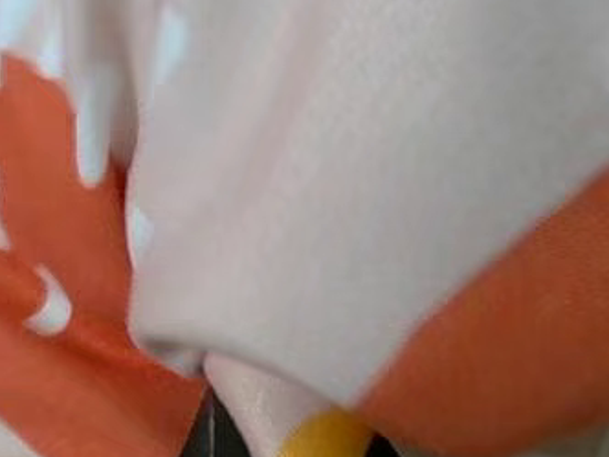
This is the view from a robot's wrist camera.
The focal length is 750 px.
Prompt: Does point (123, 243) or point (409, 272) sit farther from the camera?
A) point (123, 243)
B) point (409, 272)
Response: A

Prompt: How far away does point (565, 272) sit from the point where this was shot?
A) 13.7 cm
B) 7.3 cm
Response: B

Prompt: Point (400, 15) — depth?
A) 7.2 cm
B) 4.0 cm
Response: A

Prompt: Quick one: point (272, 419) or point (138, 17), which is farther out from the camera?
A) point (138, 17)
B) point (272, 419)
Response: A

